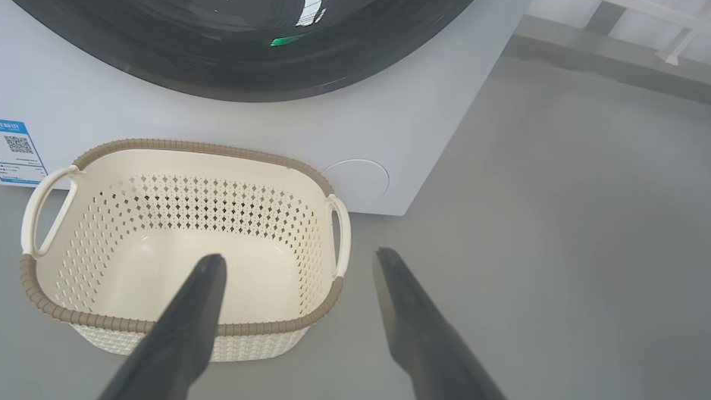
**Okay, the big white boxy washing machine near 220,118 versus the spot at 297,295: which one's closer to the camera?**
big white boxy washing machine near 220,118

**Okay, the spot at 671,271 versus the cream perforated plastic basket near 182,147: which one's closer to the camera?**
cream perforated plastic basket near 182,147

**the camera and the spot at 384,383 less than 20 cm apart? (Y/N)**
N.

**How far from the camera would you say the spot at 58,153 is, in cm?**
39.1

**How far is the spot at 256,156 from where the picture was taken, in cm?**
42.5

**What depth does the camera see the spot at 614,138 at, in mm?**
1044

